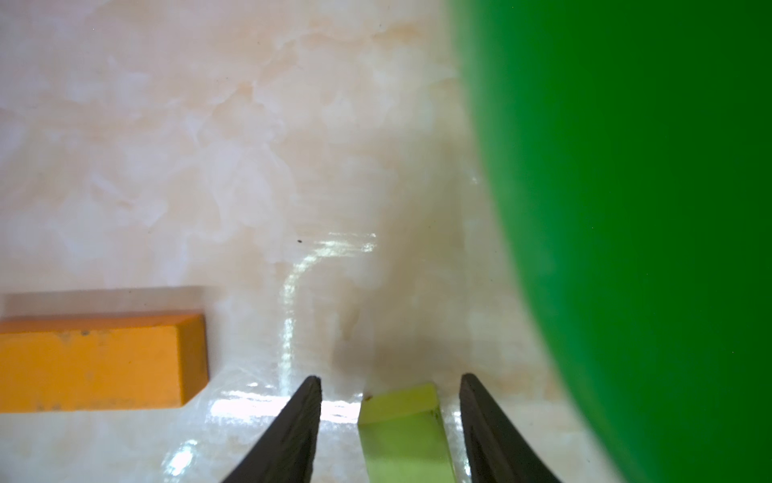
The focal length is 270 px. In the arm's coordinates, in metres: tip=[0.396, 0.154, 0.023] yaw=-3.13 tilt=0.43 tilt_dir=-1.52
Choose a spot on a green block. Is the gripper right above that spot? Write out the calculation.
Green block: pixel (403, 435)
Spot straight below the gripper: (387, 368)
Error right in the image ≈ 0.006 m
Error up in the image ≈ -0.011 m
Image right, in the arm's axes = (cos(yaw), sin(yaw)) = (cos(-3.13), sin(-3.13)) = (-1.000, -0.012)
Image up, in the arm's axes = (-sin(yaw), cos(yaw)) = (0.012, -1.000)
Move = error right × image right + error up × image up = 0.006 × (-1.000, -0.012) + (-0.011) × (0.012, -1.000) = (-0.006, 0.011) m
Target = tip + move = (0.396, 0.154) + (-0.006, 0.011) = (0.390, 0.165) m
Length of the move = √((-0.006)² + 0.011²) = 0.013 m
Lined up (within 0.02 m)? 0.013 < 0.02, so yes
